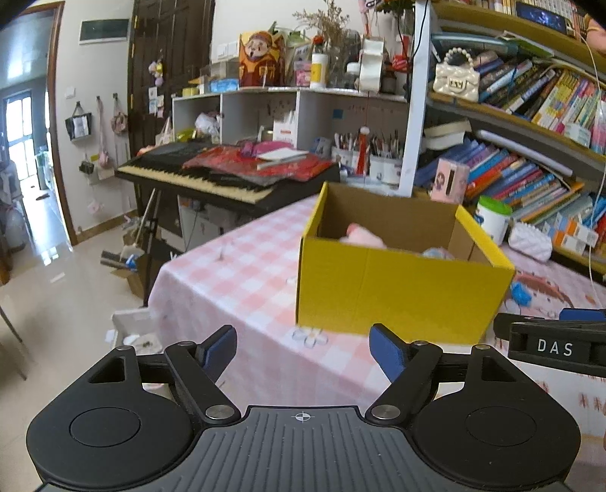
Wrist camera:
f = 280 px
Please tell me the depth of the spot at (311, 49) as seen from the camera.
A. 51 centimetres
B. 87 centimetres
B
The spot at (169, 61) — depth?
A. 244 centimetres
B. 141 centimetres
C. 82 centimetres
B
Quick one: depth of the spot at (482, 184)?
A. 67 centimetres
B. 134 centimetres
A
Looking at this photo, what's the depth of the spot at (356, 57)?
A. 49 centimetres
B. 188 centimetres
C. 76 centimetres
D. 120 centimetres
C
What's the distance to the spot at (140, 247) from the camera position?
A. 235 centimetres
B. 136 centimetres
B
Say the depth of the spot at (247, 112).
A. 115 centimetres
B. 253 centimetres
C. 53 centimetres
A
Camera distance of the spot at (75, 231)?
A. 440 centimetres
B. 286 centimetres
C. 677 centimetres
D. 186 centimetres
D
